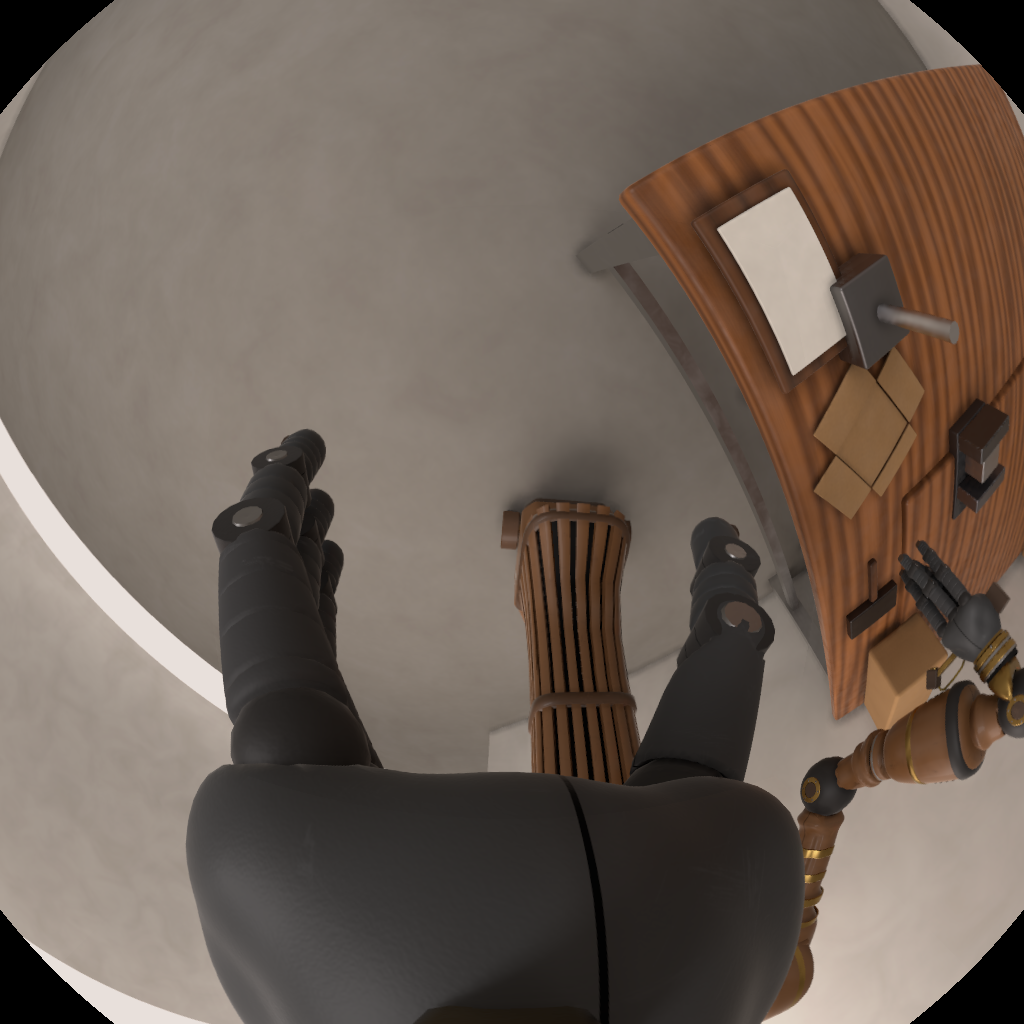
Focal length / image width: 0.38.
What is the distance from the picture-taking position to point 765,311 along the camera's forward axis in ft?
1.101

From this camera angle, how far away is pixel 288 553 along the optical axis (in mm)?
65

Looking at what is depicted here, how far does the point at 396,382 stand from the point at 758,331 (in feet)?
3.549

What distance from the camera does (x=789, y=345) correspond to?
1.155 feet

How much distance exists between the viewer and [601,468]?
4.389ft

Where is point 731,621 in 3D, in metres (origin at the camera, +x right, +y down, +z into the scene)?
(0.054, 0.027, 0.083)

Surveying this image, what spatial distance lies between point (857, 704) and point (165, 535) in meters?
3.340

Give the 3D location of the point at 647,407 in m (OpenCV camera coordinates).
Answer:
(0.451, -0.348, 1.216)

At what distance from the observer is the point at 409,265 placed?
0.988 metres

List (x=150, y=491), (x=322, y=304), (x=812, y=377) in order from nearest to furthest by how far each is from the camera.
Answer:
1. (x=812, y=377)
2. (x=322, y=304)
3. (x=150, y=491)

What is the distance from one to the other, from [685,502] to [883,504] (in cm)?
90.2

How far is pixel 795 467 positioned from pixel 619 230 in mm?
482

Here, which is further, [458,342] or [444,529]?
[444,529]

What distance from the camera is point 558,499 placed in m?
1.350

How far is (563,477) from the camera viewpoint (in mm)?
1359

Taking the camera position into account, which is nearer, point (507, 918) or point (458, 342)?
point (507, 918)

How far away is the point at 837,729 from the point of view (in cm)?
98.8

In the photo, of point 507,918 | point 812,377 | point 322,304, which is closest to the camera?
point 507,918

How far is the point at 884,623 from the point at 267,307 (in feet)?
7.007

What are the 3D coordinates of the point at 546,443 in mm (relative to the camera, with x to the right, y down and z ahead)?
(116, -230, 1294)

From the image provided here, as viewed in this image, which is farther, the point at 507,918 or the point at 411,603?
the point at 411,603

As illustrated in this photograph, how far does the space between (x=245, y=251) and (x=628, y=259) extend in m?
1.242

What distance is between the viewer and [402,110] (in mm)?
699
